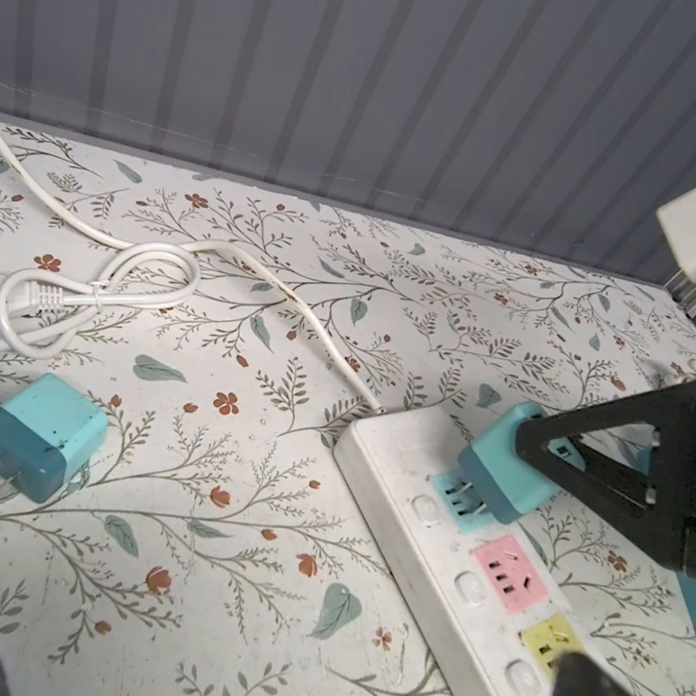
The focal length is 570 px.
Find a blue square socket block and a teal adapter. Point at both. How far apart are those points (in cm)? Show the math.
Blue square socket block: pixel (511, 488), depth ≈ 28.0 cm
Teal adapter: pixel (40, 436), depth ≈ 25.5 cm
Difference across the image ≈ 22.4 cm
Depth difference = 28.0 − 25.5 = 2.5 cm
Distance = √(difference across the image² + depth difference²) = √(22.4² + 2.5²) = 22.5 cm
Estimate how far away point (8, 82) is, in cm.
46.5
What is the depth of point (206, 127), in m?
0.52
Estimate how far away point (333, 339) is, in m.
0.42
